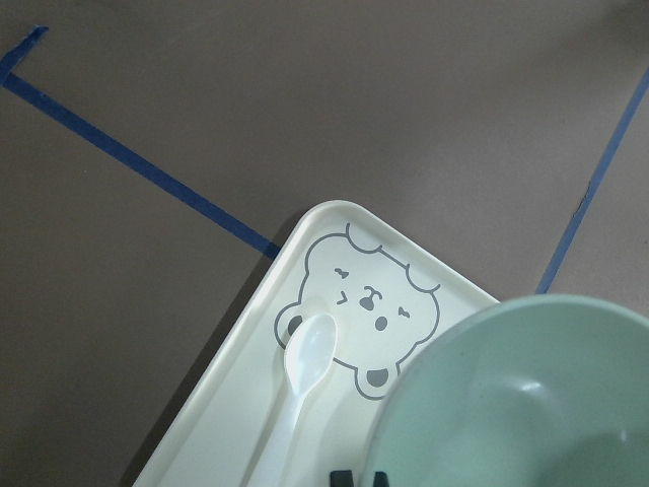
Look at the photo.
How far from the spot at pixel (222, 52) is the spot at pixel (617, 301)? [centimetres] 37.4 cm
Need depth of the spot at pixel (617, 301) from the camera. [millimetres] About 400 mm.
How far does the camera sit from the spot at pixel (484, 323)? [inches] 7.3 in or so.
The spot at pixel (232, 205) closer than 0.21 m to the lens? Nope.
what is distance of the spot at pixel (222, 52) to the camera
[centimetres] About 32.1 cm from the camera.
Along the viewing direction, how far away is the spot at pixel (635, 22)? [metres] The spot at pixel (635, 22) sits about 0.421 m away.
